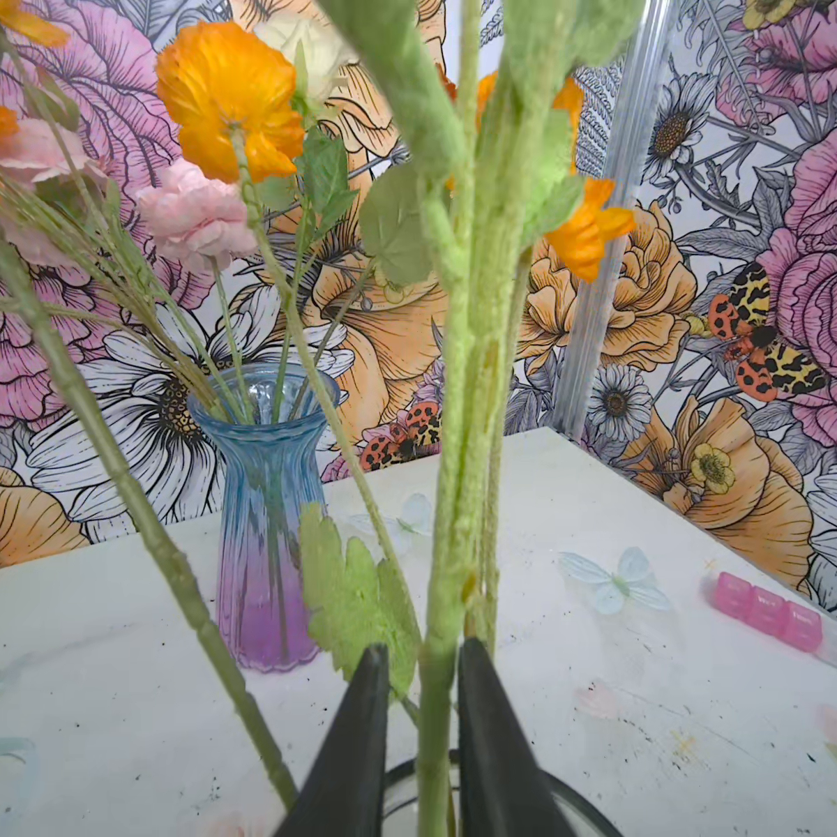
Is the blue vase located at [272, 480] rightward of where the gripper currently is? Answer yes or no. No
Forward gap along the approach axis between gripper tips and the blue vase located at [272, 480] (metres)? Around 0.210m
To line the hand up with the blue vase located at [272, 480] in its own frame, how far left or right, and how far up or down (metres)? Left by 0.103m and down by 0.104m
